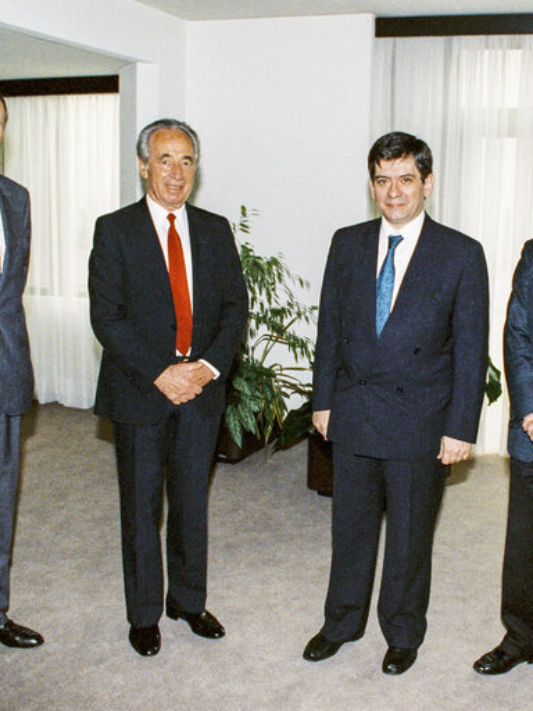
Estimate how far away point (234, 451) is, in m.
5.148
